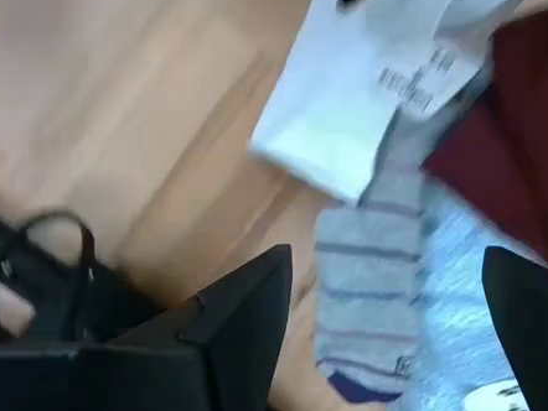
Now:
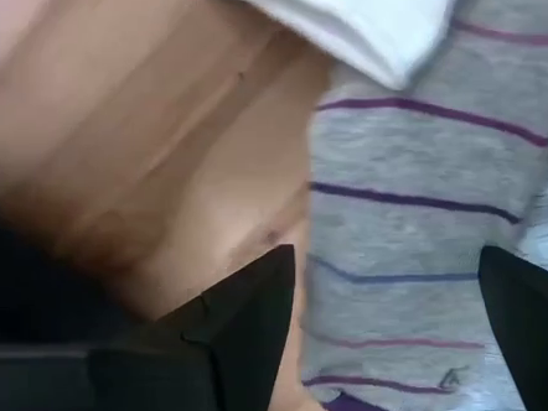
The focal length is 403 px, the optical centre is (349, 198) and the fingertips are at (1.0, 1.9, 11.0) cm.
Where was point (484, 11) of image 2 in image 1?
[388, 160]
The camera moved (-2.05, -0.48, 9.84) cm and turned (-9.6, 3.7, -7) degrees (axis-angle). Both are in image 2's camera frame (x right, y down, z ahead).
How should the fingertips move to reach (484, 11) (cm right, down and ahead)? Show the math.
Same point in image 1: (388, 160)
Lens distortion: small
Corrected for the turn = (388, 160) rotated by (9.6, -3.7, 7) degrees = (371, 94)
Shift in x = 371 - 484 = -113 px
Pixels from centre = 371 - 349 = 22 px
Depth = (focal length * move right - pixels from centre * move ahead) / shift = (403 * (-2.05) - 22 * 9.84) / (-113) = (-826.15 - 216.48) / (-113) = -1042.63 / (-113) = 9.2 cm
Right of the camera = (x - centre x) * depth / focal length = (484 - 349) * 9.2 / 403 = 3.1 cm
Down from the camera = (y - centre y) * depth / focal length = (11 - 198) * 9.2 / 403 = -4.3 cm
Offset = (right, down, depth) - fingertips = (3.1, -4.3, 9.2) - (1.0, 1.9, 11.0) = (2.1, -6.2, -1.8) cm
If I closed now, would that point be between the fingertips? no
